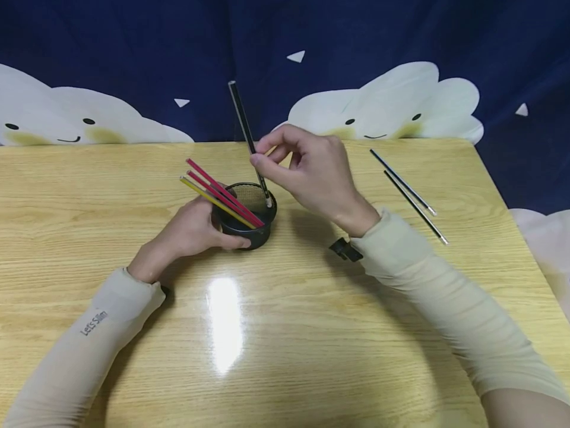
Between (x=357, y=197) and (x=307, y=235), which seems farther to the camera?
(x=307, y=235)

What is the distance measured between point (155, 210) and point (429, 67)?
1.668 ft

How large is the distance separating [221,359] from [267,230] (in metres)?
0.22

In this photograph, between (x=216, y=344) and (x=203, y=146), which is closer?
(x=216, y=344)

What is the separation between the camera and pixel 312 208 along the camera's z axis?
11.85 inches

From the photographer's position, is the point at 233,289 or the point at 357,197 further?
the point at 233,289

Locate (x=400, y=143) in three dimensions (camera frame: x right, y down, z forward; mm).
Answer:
(239, -165, 621)

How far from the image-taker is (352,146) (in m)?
0.60

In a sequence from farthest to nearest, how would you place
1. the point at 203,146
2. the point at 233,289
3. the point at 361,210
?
the point at 203,146
the point at 233,289
the point at 361,210

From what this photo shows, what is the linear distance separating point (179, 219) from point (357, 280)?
0.29 meters

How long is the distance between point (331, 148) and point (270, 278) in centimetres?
25.8

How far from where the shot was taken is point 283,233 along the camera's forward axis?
49.4 centimetres

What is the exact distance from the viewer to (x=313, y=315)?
1.422ft

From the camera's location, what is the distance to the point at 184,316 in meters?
0.41

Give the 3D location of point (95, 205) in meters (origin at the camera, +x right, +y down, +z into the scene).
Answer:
(-0.336, -0.016, 0.476)

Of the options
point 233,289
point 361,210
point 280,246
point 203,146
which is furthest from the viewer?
point 203,146

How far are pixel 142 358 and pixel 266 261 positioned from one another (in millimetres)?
233

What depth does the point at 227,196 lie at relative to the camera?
40.8 cm

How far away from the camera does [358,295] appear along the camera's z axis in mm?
456

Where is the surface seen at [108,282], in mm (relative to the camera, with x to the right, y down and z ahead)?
(-210, 91, 321)

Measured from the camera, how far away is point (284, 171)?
0.970ft

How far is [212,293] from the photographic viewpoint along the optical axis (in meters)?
0.43

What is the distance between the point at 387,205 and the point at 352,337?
259 mm
